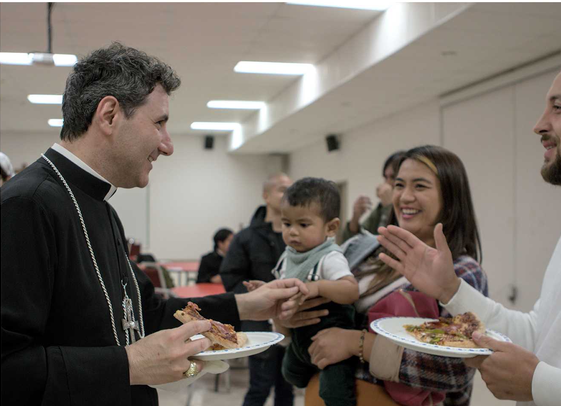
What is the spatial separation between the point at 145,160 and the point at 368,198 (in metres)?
3.55

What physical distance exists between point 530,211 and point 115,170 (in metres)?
5.48

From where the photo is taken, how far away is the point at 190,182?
47.1ft

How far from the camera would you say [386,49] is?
5.56m

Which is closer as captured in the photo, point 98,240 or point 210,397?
point 98,240

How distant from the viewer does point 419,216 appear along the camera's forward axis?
5.80 ft

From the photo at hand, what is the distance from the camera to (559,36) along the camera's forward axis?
4688 millimetres

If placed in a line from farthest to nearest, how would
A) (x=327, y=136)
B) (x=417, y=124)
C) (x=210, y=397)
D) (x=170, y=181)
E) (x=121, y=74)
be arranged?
(x=170, y=181) > (x=327, y=136) > (x=417, y=124) > (x=210, y=397) > (x=121, y=74)

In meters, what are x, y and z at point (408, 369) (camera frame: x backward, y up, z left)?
(-1.57, -0.55, -0.42)

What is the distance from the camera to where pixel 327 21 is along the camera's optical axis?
5.91 meters

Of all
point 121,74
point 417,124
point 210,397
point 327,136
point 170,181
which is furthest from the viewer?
point 170,181

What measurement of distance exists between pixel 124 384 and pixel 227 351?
247mm

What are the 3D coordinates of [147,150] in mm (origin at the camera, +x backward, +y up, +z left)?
(-1322, 143, 364)

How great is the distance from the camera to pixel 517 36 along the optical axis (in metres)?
4.70

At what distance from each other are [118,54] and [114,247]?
0.55 m

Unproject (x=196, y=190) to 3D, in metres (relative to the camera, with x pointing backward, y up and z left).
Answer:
(-14.42, 0.37, 2.50)

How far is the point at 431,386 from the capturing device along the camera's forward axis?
5.12 feet

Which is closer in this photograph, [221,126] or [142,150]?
[142,150]

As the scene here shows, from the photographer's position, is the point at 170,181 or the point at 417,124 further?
the point at 170,181

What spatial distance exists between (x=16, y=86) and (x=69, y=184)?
27.2 feet

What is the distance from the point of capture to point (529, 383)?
1.28 m

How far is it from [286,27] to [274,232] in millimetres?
3463

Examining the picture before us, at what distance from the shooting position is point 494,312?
1635mm
